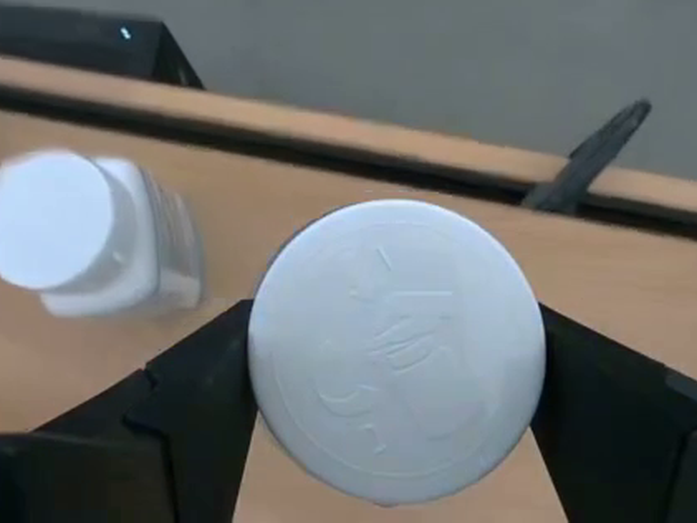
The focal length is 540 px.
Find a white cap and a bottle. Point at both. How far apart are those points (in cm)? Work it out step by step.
White cap: at (53, 217), depth ≈ 14.9 cm
Bottle: at (86, 235), depth ≈ 14.7 cm
Difference in the image plane ≈ 1.2 cm
Depth difference = 14.9 - 14.7 = 0.2 cm
Total distance = √(difference in the image plane² + depth difference²) = √(1.2² + 0.2²) = 1.2 cm
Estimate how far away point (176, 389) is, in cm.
6.7
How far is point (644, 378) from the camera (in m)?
0.07
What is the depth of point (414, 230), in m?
0.09
